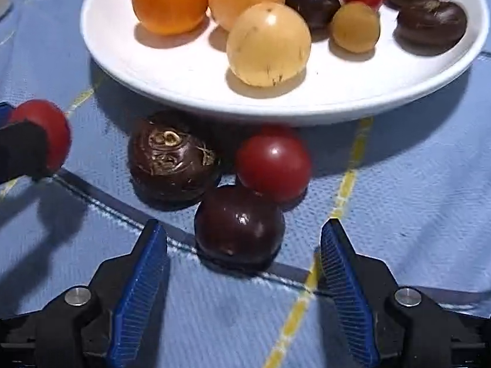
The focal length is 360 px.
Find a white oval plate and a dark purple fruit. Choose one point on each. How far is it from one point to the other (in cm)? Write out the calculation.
White oval plate: at (182, 71), depth ≈ 19.1 cm
Dark purple fruit: at (237, 224), depth ≈ 11.7 cm
Gap across the image ≈ 7.1 cm
Depth gap = 19.1 − 11.7 = 7.4 cm
Total distance = √(gap across the image² + depth gap²) = √(7.1² + 7.4²) = 10.3 cm
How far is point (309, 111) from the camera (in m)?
0.128
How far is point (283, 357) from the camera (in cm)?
10.7
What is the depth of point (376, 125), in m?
0.168
